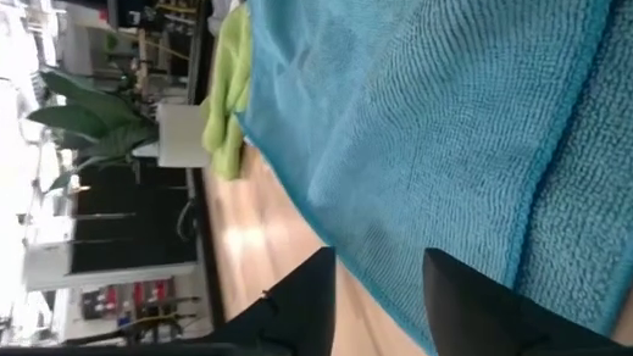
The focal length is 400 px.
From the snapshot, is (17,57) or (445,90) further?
(17,57)

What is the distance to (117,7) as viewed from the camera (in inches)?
34.95

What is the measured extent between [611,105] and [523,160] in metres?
0.026

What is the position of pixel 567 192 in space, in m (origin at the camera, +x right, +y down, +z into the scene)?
(0.067, 0.004, 0.100)

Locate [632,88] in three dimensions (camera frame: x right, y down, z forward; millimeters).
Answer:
(73, -21, 86)

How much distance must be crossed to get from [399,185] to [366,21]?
80 millimetres

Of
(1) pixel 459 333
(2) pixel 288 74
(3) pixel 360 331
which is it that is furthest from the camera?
(2) pixel 288 74

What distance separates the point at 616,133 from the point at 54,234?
5.324m

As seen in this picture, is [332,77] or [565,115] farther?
[332,77]

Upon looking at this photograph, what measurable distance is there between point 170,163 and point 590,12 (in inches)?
24.15

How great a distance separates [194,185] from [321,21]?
0.483 metres

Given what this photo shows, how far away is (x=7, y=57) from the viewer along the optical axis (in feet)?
12.048

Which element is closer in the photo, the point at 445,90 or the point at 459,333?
the point at 459,333

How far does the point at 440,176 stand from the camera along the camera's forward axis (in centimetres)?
14.1

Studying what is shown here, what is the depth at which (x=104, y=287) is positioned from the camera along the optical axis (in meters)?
4.682

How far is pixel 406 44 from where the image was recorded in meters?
0.146

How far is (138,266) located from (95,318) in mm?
703

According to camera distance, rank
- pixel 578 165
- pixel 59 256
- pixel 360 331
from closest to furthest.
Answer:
pixel 578 165 → pixel 360 331 → pixel 59 256

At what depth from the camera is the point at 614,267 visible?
0.089 metres

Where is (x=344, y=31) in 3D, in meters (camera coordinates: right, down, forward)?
(0.015, -0.076, 0.208)

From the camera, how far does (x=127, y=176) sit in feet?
16.545

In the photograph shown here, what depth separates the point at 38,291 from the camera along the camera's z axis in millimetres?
4394

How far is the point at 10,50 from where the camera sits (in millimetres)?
3666
